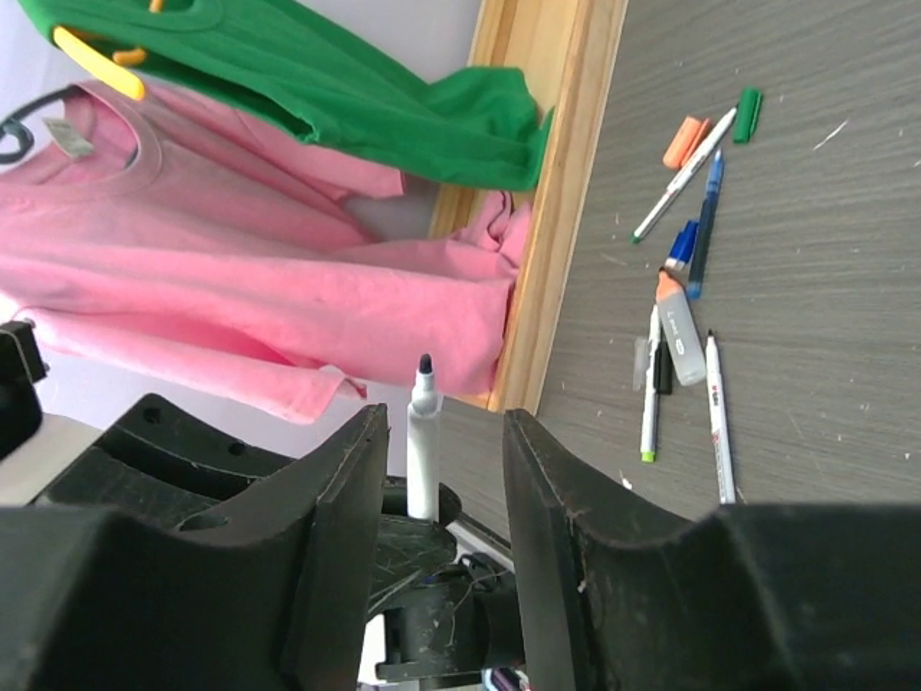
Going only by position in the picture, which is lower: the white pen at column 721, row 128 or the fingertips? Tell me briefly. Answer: In the picture, the fingertips appear lower than the white pen at column 721, row 128.
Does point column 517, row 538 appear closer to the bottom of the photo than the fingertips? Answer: Yes.
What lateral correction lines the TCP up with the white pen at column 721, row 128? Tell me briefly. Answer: It comes to 215 millimeters to the right.
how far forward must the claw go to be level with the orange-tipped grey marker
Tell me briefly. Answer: 221 millimeters more.
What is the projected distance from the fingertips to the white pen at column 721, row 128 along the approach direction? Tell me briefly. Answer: 338 millimeters from the fingertips.
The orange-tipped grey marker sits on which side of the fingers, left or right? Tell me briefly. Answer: Easy: right.
